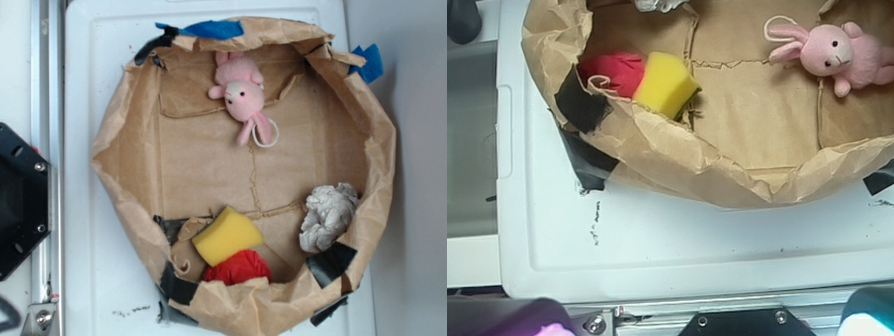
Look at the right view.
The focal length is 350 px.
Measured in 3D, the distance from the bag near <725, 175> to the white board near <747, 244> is 13.5 centimetres.
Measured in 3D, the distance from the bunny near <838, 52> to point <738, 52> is 8.5 centimetres.
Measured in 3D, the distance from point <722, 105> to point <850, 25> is 11.6 centimetres.
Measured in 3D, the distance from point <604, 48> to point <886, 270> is 30.7 centimetres.
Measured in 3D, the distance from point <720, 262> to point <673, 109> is 12.8 centimetres.
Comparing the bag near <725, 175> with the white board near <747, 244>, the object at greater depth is the white board.
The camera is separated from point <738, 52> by 30.6 centimetres.
